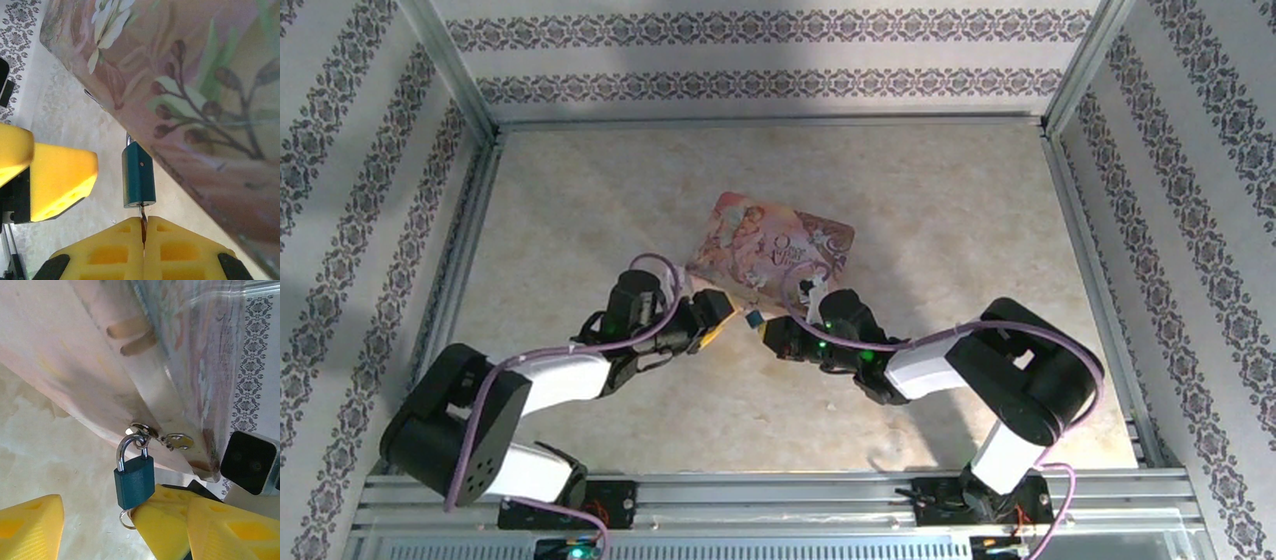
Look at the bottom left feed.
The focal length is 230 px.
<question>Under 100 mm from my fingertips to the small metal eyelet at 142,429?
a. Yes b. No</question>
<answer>a. Yes</answer>
